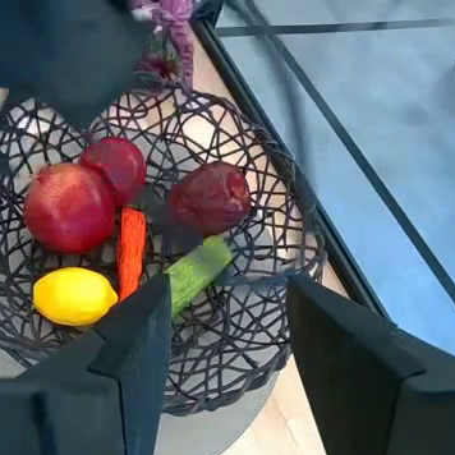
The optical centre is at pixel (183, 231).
Find the green cucumber in the camera frame (x right, y down, z forward) and report its coordinates in centimeters.
1.2, 4.2, 39.3
Give the carrot's coordinates in the camera frame, in centimeters, with axes x right, y down, z forward.
-4.8, 2.1, 39.3
xyz of the lemon relative to the camera, in centimeters, axes x right, y down, z forward.
-9.2, 5.7, 34.9
